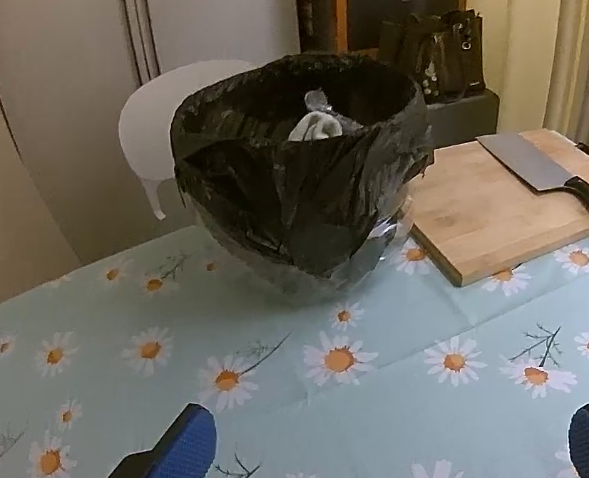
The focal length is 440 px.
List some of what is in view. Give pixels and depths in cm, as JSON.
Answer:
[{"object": "desk", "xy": [363, 464], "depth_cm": 30.1}]

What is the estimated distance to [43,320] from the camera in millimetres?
491

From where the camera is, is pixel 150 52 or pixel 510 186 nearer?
pixel 510 186

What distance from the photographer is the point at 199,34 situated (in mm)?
1260

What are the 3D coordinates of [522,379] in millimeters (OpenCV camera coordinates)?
(195, 121, 330)

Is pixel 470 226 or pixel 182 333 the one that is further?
pixel 470 226

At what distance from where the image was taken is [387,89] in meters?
0.449

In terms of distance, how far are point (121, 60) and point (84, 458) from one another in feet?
3.955

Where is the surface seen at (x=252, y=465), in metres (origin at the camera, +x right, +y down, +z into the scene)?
(-0.040, 0.176, 0.315)

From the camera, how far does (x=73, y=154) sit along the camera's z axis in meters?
1.318

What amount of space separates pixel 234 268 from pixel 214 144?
21.2cm

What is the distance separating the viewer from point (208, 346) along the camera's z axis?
42.0cm

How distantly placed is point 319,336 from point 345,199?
141mm

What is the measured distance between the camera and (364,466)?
11.80 inches

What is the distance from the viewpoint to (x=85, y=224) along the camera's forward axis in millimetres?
1463

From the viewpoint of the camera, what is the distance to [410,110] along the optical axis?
1.145 ft

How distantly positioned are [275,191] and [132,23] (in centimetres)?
115.3

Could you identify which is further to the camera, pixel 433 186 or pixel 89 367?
pixel 433 186
